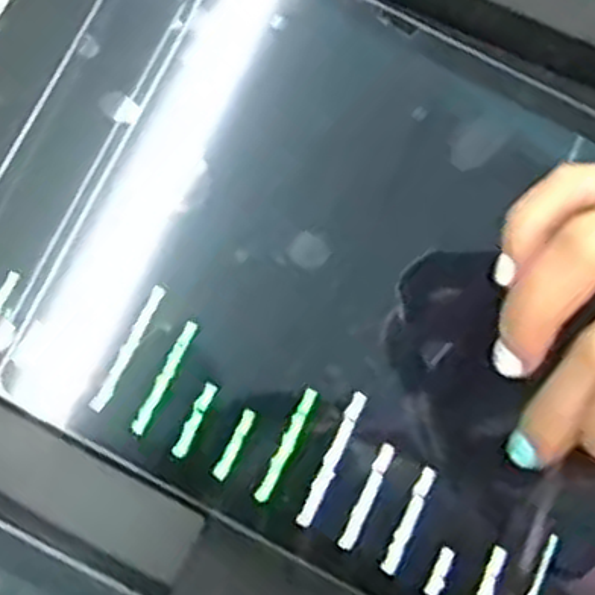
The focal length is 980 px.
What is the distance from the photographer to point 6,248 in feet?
0.942

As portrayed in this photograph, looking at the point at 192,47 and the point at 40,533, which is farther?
the point at 192,47

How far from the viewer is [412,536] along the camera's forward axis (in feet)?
0.969

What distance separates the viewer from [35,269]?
0.288m

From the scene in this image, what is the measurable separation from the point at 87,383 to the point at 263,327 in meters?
0.055

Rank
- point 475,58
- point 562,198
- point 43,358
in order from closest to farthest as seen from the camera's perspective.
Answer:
point 562,198 → point 43,358 → point 475,58

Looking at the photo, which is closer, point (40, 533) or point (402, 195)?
point (40, 533)

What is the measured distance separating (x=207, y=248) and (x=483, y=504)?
0.354ft

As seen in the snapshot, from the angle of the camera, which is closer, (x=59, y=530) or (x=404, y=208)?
(x=59, y=530)

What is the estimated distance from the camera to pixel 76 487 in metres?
0.279

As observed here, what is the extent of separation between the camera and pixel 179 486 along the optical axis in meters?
0.284

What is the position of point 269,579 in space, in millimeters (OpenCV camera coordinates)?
(-9, 77, 285)

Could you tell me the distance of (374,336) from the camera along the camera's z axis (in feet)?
0.989

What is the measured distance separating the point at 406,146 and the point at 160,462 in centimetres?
12.3

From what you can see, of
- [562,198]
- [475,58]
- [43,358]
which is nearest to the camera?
[562,198]

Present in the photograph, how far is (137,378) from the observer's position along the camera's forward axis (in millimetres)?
287

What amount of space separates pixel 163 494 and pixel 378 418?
6.6 centimetres

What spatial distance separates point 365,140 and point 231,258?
0.190ft

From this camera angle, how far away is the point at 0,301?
0.931 ft

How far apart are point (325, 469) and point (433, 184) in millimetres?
93

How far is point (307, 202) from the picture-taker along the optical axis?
1.001 feet

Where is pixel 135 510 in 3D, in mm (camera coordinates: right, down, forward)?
(-45, 59, 280)

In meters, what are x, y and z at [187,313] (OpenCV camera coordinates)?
(-0.033, 0.005, 0.294)
